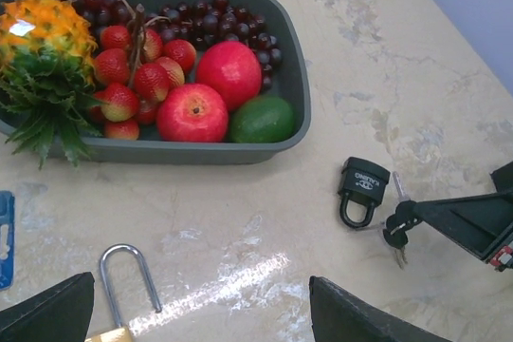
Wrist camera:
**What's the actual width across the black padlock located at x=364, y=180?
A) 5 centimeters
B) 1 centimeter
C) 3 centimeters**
A

